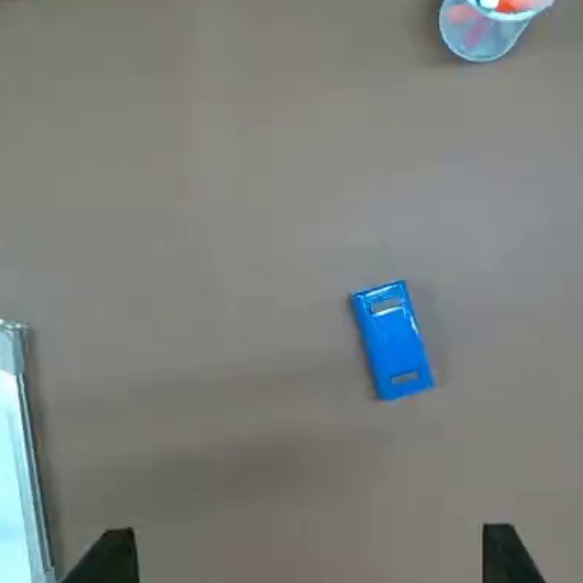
In the eye-in-hand camera, the up/down gap between the gripper's aim and the blue eraser near (386, 321) is 9 millimeters up.
The gripper's remaining advance to be level with the blue eraser near (386, 321) is 408 millimeters.
To bring the tool in line with the blue eraser near (386, 321), nudge it right.
